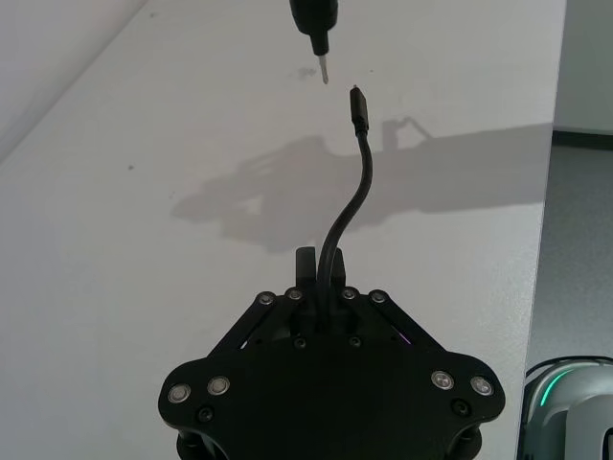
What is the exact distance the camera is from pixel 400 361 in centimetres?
11.0

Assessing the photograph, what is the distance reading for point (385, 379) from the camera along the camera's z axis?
105 mm

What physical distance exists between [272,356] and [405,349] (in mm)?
40

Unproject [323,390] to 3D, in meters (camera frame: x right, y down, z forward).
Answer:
(0.004, 0.045, 0.102)

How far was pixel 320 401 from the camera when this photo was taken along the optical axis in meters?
0.099

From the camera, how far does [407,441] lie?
3.56 inches

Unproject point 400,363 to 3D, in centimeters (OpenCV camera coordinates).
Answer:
(2.7, 4.1, 11.0)

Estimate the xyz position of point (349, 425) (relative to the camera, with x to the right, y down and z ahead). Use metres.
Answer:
(0.010, 0.050, 0.094)

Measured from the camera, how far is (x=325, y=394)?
0.101 m

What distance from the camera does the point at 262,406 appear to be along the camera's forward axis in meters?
0.098

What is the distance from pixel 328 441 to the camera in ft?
0.296

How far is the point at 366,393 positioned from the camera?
0.102 metres

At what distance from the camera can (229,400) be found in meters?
0.099
